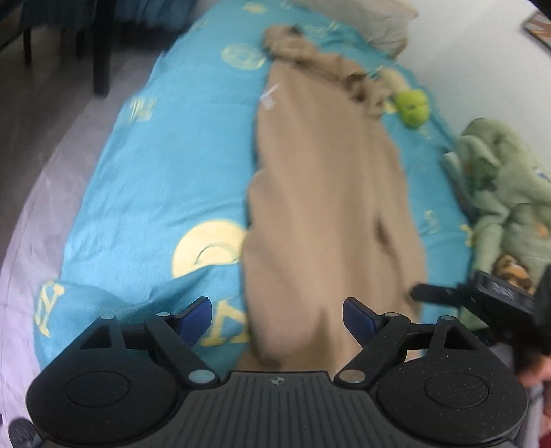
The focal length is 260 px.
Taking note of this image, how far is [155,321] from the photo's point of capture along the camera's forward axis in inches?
3.50

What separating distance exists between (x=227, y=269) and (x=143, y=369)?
0.591 feet

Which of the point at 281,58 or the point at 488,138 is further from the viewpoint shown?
the point at 488,138

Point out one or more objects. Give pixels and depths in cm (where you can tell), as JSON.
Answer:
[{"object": "yellow-green ball", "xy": [411, 107], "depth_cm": 56.4}, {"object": "tan garment", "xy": [327, 192]}, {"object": "pale pillow", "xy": [375, 24]}, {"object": "blue blanket", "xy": [165, 179], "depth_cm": 24.9}, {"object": "pale green printed cloth", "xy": [509, 192]}]

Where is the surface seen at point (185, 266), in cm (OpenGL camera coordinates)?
(-8.5, -2.6, -22.3)

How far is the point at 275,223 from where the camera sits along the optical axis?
253 mm

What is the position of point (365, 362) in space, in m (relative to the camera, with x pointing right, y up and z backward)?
(0.025, -0.036, -0.065)

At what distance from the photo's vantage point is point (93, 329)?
7.4cm

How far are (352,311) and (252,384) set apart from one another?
84mm

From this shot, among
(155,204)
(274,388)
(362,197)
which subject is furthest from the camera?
(362,197)

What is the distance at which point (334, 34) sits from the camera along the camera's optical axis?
69.5cm

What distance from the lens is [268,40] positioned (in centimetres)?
41.1

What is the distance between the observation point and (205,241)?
24.1cm

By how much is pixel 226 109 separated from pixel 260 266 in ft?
0.760

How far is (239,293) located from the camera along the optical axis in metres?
0.230

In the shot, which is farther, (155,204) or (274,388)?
(155,204)

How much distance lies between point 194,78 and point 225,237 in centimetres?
27.5

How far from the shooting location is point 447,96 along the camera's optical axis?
3.231 ft
